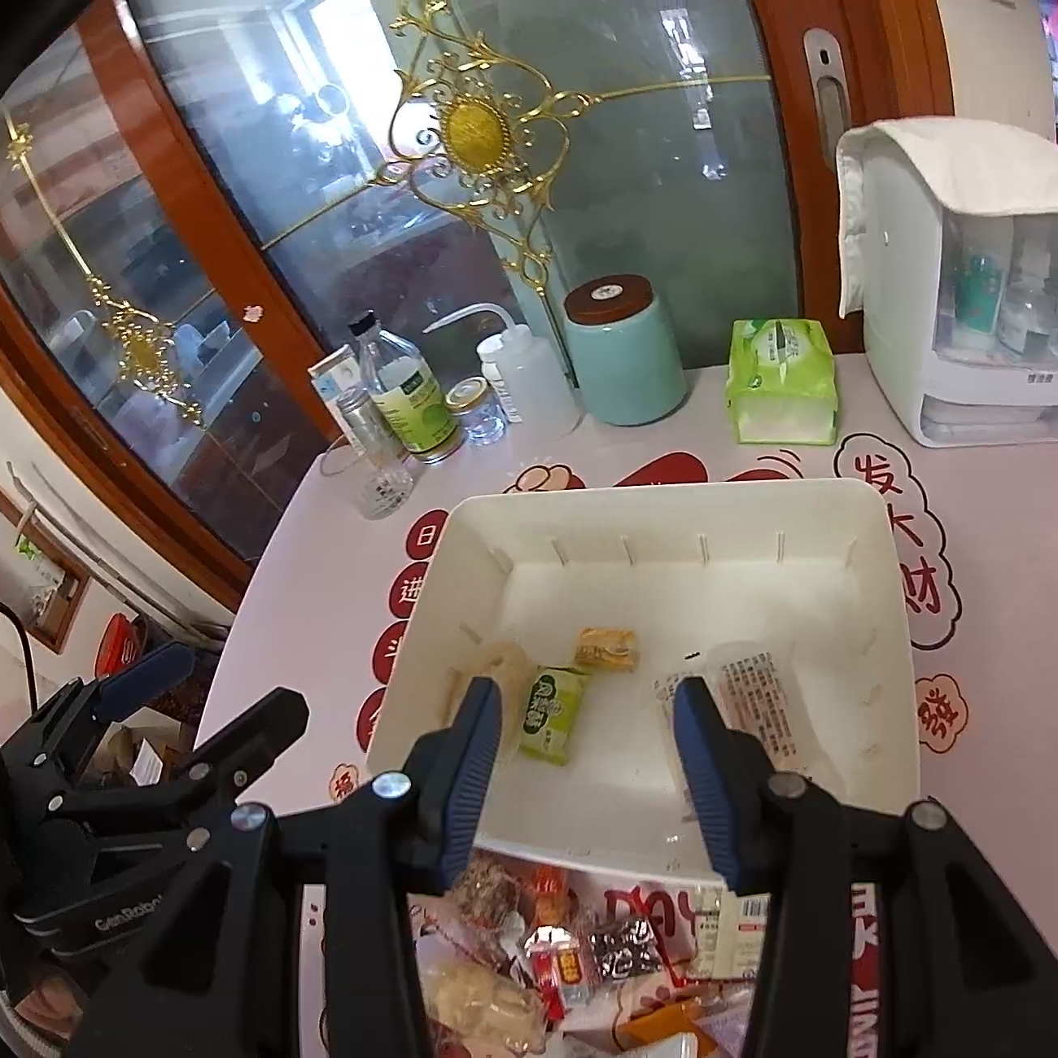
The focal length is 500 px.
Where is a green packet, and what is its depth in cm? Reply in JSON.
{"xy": [559, 688], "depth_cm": 34.3}
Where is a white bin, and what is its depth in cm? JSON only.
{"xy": [695, 567], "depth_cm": 38.8}
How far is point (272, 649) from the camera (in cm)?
48.4
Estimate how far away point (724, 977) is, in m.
0.20
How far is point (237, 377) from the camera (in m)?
0.64
